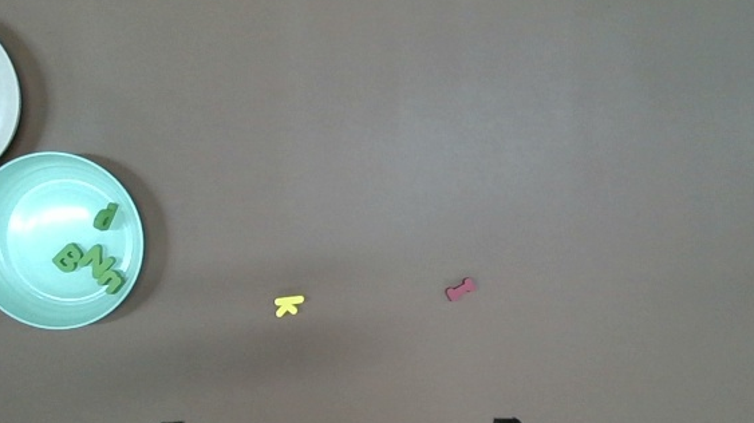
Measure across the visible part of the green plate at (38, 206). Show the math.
True span ≈ 19.7 cm
Edge pixels: (54, 153), (54, 328)
Span in pixels = 328 - 153 = 175 px
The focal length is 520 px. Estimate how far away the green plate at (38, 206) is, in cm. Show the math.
Depth = focal length · true span / span in pixels = 520 · 19.7 / 175 = 58.5 cm
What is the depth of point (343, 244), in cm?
60.1
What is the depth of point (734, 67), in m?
0.59
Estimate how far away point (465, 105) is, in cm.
59.1
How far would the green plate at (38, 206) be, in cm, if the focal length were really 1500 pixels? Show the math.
Depth = focal length · true span / span in pixels = 1500 · 19.7 / 175 = 168.9 cm
